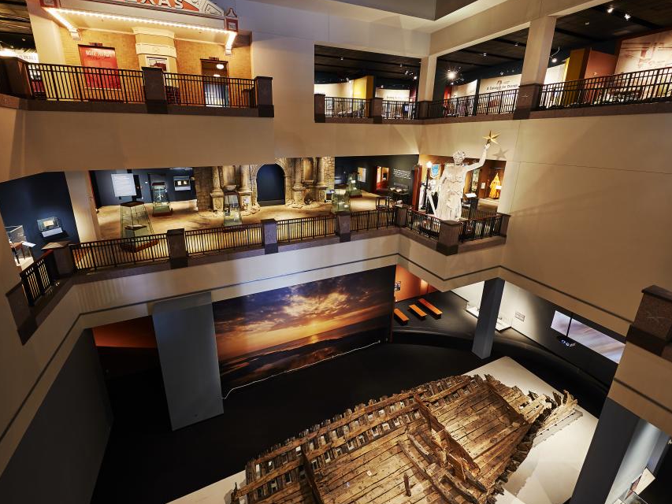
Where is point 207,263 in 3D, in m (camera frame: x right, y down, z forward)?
(-3.58, 0.32, 8.70)

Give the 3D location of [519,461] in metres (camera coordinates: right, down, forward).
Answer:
(3.91, 4.50, 7.22)

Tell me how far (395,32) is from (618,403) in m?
13.8

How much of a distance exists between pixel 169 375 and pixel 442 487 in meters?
7.17

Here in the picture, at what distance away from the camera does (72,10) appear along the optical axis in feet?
24.6

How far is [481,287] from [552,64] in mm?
11172

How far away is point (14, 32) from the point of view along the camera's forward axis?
11507mm

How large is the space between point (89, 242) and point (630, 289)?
13.4 metres

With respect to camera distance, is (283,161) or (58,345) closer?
(58,345)

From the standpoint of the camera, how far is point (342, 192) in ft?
47.1

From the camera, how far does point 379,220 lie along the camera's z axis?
1161 centimetres

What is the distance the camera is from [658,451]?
27.5 ft

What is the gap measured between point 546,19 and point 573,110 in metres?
3.16

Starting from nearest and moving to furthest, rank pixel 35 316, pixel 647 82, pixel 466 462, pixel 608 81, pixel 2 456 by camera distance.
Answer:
pixel 2 456, pixel 35 316, pixel 466 462, pixel 608 81, pixel 647 82

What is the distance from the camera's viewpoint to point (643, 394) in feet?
19.1

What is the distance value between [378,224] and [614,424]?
301 inches

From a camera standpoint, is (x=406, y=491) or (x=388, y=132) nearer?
(x=406, y=491)

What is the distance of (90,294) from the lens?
24.6 feet

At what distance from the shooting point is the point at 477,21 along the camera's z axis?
11841 mm

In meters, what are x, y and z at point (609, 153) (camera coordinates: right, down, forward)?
(6.73, -2.45, 8.47)

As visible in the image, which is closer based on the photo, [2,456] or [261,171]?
[2,456]

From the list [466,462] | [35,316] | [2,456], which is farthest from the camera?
[466,462]

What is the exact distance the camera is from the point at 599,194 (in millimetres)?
8853
